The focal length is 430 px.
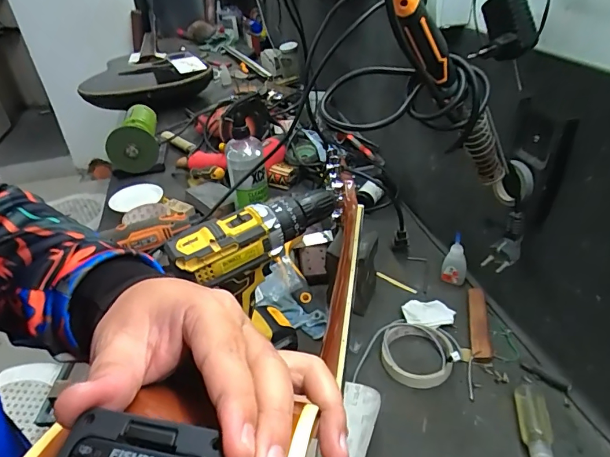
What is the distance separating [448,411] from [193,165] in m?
0.692

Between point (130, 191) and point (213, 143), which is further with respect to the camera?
point (213, 143)

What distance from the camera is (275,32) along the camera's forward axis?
1.307 metres

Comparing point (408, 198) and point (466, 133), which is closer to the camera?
point (466, 133)

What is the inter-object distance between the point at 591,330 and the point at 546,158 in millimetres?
185

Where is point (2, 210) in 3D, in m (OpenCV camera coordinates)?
(-0.221, -0.013, 0.311)

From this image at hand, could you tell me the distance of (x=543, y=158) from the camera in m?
0.435

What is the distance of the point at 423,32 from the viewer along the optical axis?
0.344 metres

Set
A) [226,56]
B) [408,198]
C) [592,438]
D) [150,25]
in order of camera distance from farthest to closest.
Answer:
[150,25]
[226,56]
[408,198]
[592,438]

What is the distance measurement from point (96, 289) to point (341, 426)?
15.6cm

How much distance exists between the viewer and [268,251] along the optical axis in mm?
459

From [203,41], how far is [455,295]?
6.138ft

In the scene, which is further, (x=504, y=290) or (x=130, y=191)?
(x=130, y=191)

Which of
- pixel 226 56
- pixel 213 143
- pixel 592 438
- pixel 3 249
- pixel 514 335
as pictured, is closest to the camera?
pixel 3 249

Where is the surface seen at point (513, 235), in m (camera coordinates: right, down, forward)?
(0.235, 0.008, 0.481)

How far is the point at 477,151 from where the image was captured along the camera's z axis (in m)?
0.423

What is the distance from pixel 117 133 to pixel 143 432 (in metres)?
0.857

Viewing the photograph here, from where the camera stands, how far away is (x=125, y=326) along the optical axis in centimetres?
20.4

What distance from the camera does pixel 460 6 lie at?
2.161 ft

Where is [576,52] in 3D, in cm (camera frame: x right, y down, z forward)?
(24.2, -15.7, 38.0)

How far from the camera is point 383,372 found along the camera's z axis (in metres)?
0.519

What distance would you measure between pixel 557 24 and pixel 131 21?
2.448m

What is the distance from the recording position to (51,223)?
12.29 inches
